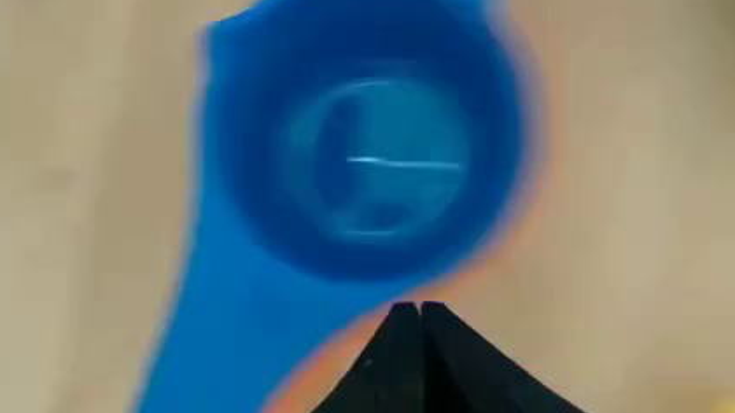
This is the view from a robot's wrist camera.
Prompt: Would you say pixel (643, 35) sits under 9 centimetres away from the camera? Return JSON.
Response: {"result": false}

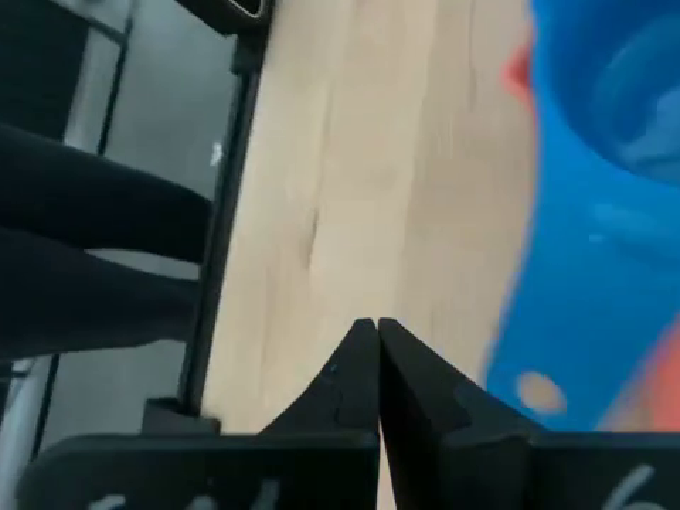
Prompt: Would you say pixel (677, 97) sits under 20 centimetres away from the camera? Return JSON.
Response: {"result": true}

